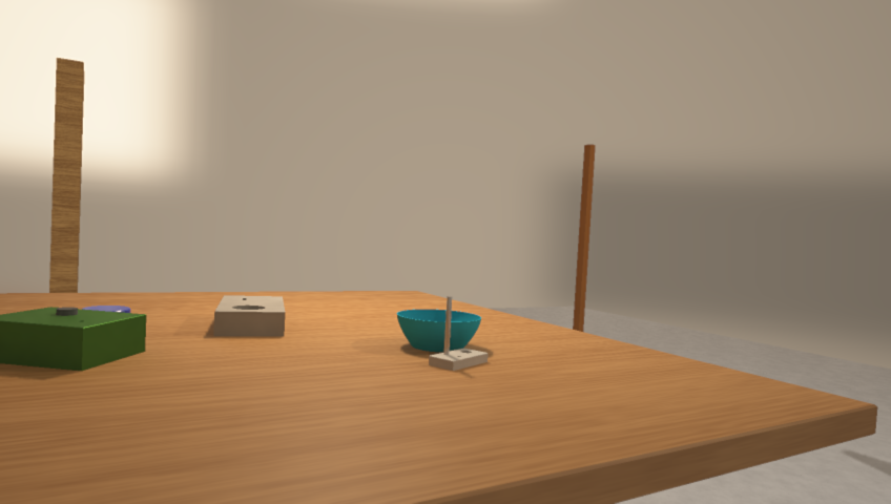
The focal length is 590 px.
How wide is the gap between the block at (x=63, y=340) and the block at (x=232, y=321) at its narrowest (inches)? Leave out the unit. 4
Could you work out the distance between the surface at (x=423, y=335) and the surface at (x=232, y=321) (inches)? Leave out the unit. 9
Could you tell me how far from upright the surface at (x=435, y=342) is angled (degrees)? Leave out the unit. 33
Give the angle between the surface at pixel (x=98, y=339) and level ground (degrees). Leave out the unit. 90
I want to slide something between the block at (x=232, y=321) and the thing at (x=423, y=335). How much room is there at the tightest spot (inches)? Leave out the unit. 6
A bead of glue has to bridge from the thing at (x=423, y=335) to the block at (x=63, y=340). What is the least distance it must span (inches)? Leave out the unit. 11
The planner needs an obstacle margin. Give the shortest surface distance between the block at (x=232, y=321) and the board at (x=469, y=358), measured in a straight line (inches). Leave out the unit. 9
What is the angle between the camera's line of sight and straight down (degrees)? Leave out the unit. 88
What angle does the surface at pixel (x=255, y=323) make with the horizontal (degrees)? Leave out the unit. 90
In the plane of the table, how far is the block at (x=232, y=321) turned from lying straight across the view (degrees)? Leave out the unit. 73
